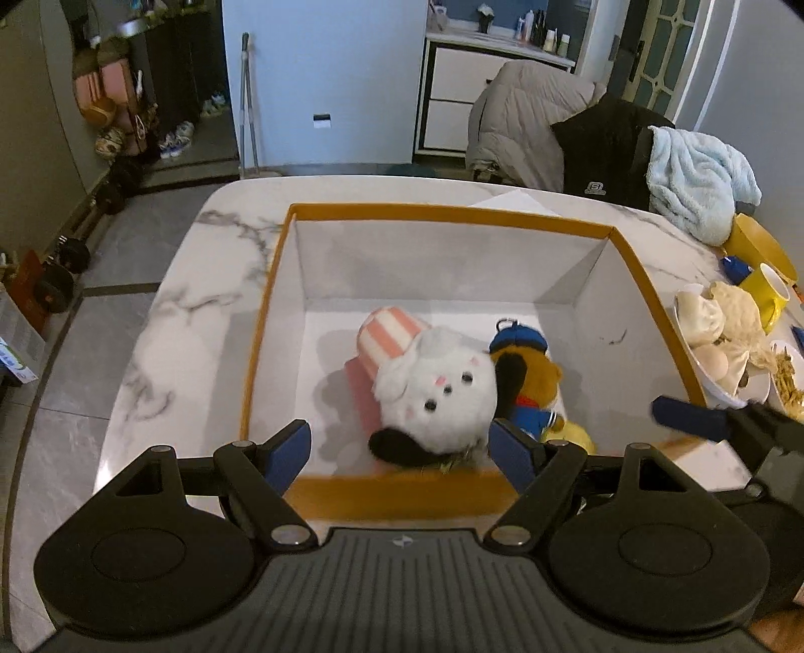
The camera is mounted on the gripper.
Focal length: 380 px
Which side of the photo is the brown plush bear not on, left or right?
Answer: left
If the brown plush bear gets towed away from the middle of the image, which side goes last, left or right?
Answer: left
